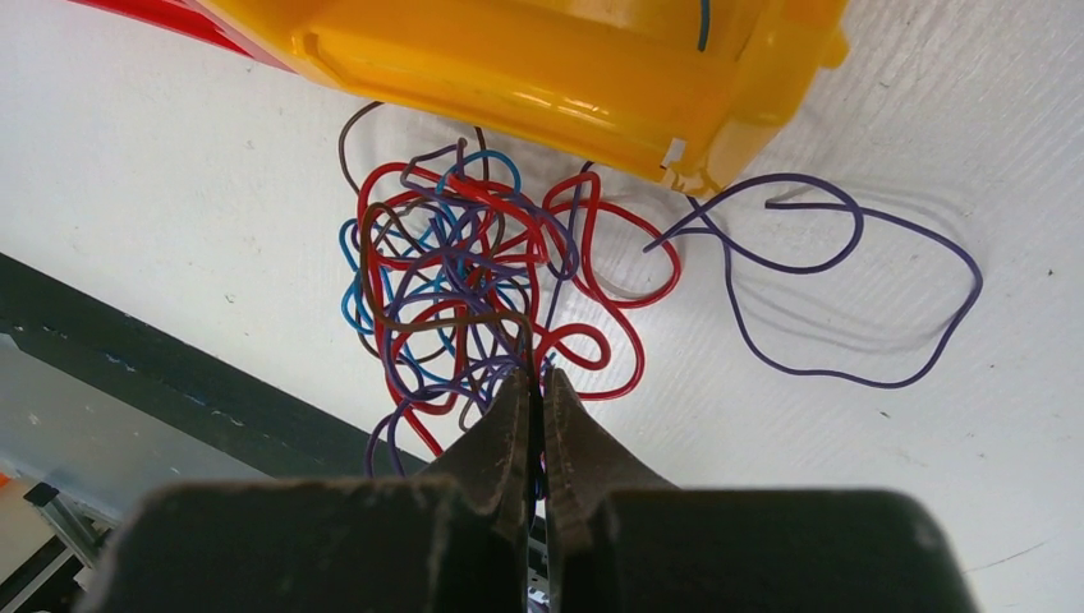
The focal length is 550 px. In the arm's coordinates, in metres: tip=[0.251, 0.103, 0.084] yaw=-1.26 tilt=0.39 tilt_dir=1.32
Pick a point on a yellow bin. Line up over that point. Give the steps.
Yellow bin: pixel (511, 77)
Where the gripper would land: (592, 253)
Offset right in the image ~ -0.012 m
Offset up in the image ~ 0.070 m
Image right, in the arm's axes = (cos(yaw), sin(yaw)) = (cos(-1.26), sin(-1.26)) = (0.306, -0.952)
Image up, in the arm's axes = (-sin(yaw), cos(yaw)) = (0.952, 0.306)
Move = offset right * image right + offset up * image up = -0.012 * (0.306, -0.952) + 0.070 * (0.952, 0.306) = (0.063, 0.033) m
Goal = tip + move = (0.251, 0.103) + (0.063, 0.033) = (0.314, 0.136) m
Length of the move = sqrt(0.063**2 + 0.033**2) = 0.071 m
Lined up before moving (within 0.02 m)? 0.071 >= 0.02, so no
